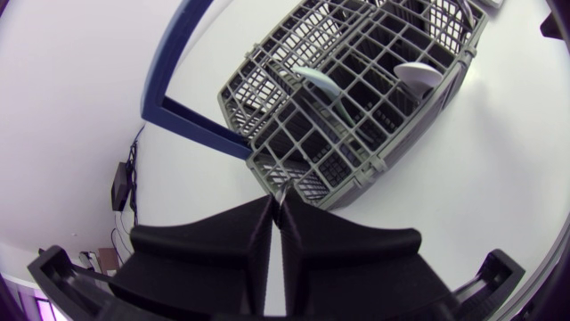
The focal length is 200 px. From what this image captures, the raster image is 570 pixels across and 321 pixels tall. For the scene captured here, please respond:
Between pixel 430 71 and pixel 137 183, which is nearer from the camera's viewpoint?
pixel 430 71

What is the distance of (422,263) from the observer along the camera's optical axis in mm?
33

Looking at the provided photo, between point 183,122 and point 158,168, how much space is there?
505 millimetres

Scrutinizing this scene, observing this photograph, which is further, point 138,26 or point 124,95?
point 124,95

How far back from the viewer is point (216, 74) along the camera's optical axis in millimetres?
423

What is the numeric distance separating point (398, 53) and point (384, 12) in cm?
3.4

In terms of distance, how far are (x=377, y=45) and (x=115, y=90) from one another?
72.5 centimetres

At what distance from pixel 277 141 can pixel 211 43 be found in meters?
0.465

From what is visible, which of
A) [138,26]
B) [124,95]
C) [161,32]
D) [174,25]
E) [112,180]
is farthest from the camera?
[112,180]

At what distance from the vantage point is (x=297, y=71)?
0.340 ft

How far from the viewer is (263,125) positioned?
5.91 inches

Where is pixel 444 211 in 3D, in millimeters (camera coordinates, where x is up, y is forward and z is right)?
(-70, 149, 177)

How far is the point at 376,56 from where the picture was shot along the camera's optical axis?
0.119 meters

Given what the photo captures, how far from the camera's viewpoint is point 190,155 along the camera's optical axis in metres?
0.416

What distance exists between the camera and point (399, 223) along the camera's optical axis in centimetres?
17.7

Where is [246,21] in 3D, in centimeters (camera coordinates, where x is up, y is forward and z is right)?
(29.3, 41.1, -7.2)

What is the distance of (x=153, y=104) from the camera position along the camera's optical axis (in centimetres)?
8.3

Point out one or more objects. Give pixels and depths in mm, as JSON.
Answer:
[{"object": "cutlery basket", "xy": [378, 160], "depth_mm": 99}, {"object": "blue handle", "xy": [174, 57], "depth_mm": 74}]
